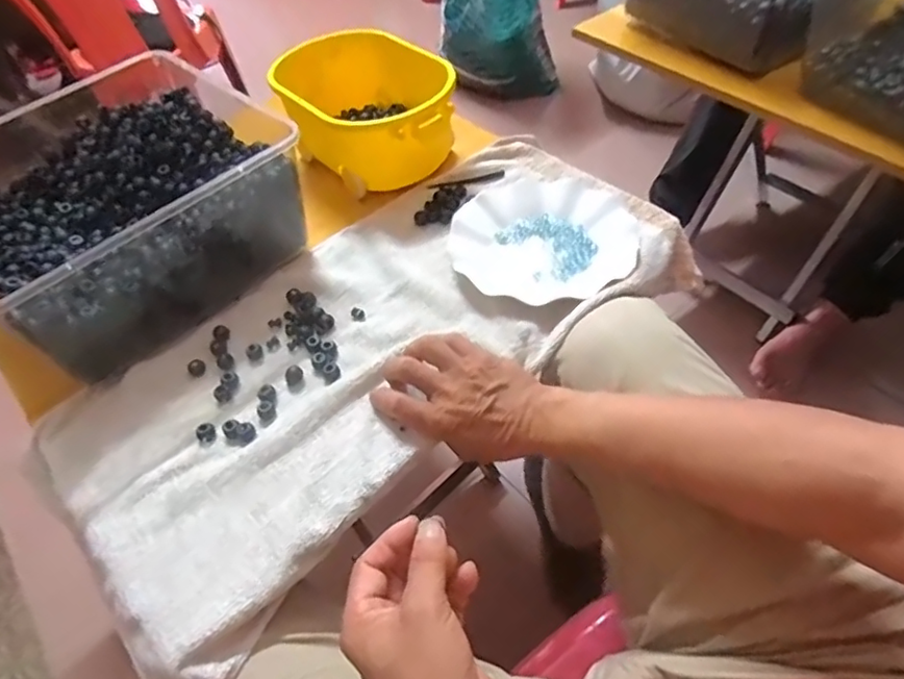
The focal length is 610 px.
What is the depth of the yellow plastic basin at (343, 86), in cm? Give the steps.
Opposite edges: (266, 77), (456, 77)
Actual span ≈ 22.5 cm
Span in the image = 456 − 266 = 190 px
Distance = focal length × actual span ÷ span in the image = 610 × 22.5 ÷ 190 = 72.2 cm
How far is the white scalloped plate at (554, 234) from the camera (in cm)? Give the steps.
Opposite edges: (446, 244), (639, 243)
Actual span ≈ 19.6 cm
Span in the image = √((639 − 446)² + (244 − 243)²) = 193 px
Distance = focal length × actual span ÷ span in the image = 610 × 19.6 ÷ 193 = 61.9 cm
